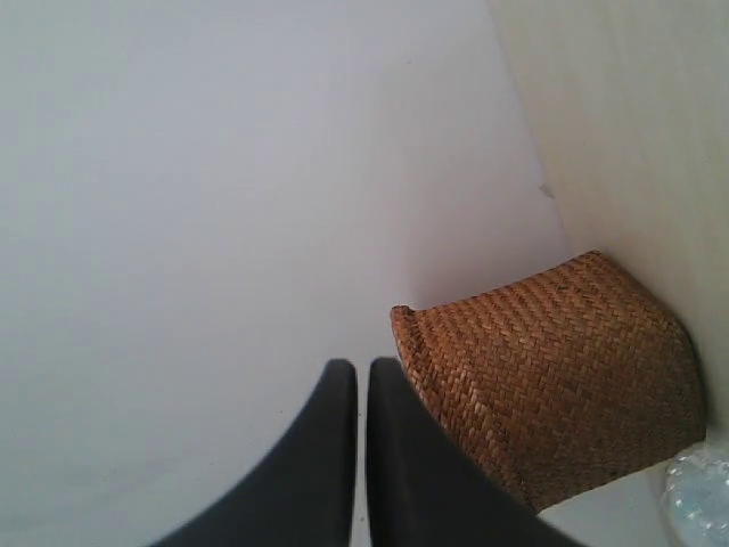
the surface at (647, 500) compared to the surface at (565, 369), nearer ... surface at (565, 369)
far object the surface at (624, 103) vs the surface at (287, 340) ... surface at (287, 340)
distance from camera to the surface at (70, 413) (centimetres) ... 71.5
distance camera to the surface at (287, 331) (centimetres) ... 69.9
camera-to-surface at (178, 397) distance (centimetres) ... 71.8
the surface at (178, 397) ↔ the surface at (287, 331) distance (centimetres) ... 16.6
